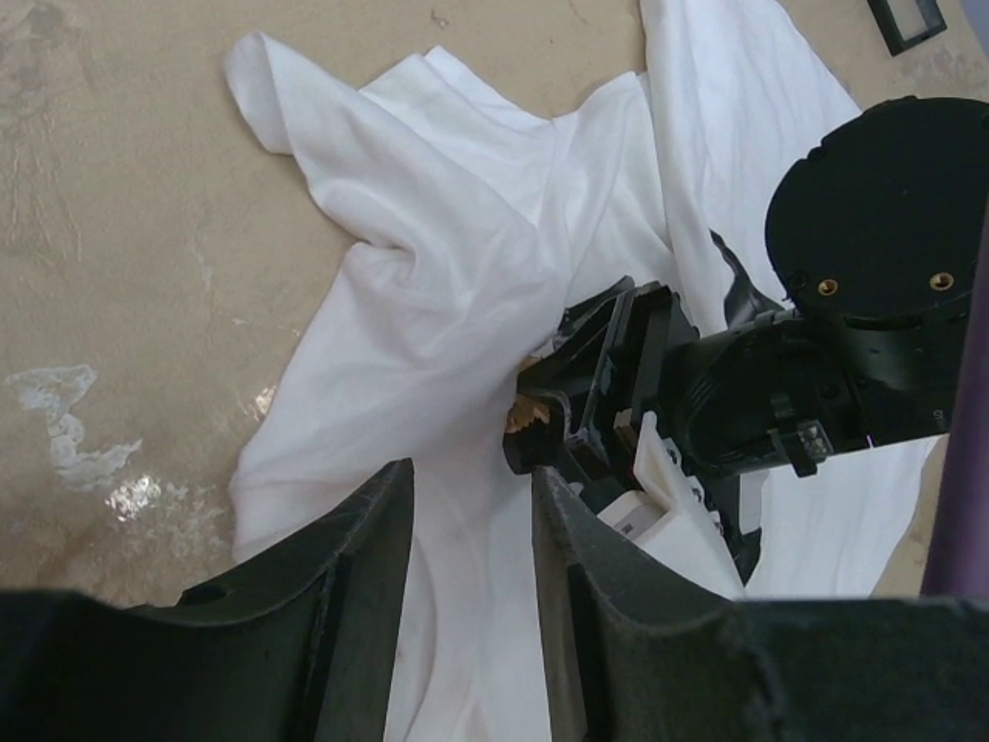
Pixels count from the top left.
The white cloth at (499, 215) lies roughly 0.20 meters from the fingertips.
